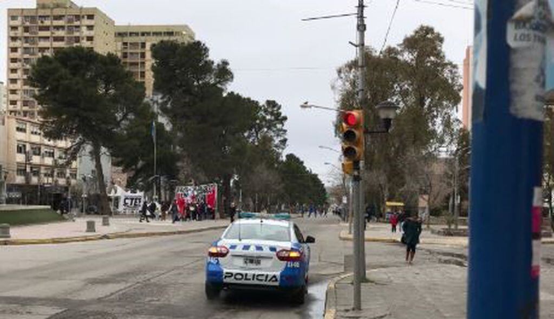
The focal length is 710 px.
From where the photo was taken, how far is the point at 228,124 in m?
75.0

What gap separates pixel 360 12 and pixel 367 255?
13.0 metres

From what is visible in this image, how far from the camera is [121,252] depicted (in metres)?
23.2

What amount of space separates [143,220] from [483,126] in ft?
167

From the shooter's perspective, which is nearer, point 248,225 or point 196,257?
point 248,225

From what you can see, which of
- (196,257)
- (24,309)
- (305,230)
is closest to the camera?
(24,309)

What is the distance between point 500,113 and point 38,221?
4013 cm

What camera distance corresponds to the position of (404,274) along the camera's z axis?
1770 centimetres

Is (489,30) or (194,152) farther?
(194,152)

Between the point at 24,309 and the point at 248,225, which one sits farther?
the point at 248,225

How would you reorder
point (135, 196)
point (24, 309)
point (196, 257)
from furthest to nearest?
1. point (135, 196)
2. point (196, 257)
3. point (24, 309)

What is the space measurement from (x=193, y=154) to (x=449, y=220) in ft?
111

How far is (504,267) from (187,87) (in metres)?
72.3

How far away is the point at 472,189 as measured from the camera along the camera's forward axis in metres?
2.98

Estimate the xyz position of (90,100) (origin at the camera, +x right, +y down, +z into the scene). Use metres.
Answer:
(-17.17, -5.42, 65.12)

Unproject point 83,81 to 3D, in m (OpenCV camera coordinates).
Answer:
(-18.02, -7.22, 65.69)

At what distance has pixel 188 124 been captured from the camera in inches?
2849

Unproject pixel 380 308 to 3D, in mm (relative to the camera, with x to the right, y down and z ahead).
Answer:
(1704, 2458, 11641)

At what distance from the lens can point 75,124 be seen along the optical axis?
219 feet

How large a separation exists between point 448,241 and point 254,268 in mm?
26405

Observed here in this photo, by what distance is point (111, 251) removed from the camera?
23.3 metres

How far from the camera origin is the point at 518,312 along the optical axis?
9.36 ft

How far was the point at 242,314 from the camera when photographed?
11289mm
